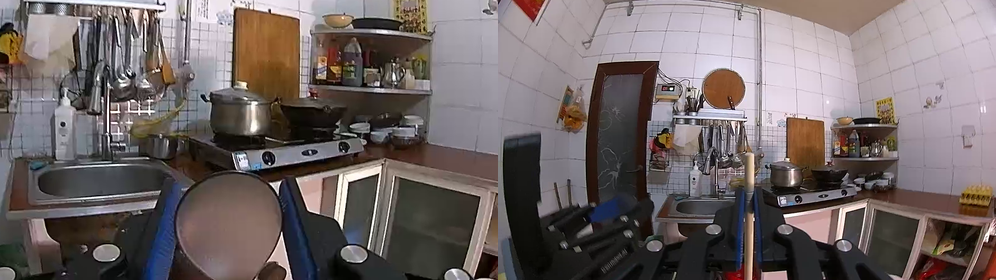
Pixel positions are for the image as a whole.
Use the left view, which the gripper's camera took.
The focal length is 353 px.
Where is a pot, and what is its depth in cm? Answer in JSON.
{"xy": [240, 109], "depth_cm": 129.7}
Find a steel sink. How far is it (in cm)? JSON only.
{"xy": [98, 181], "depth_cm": 107.2}
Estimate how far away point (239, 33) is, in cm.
171.1
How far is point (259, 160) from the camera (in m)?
1.207
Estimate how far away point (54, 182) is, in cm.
100.1
